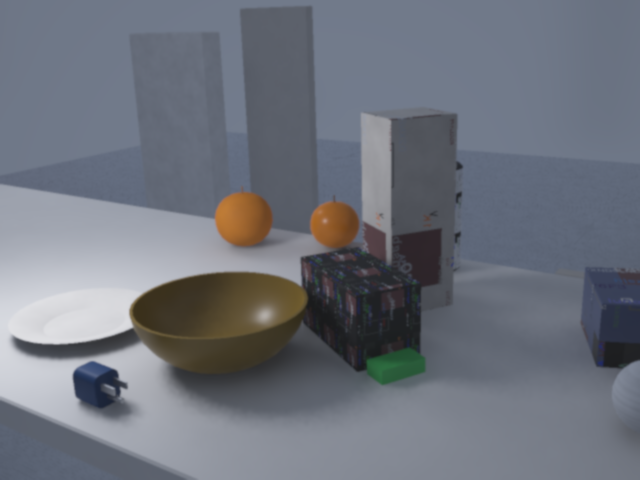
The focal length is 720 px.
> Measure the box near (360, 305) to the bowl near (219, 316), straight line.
About 0.178 metres.
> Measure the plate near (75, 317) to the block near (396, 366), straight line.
About 0.366 metres.
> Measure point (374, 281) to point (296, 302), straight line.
About 0.089 metres.
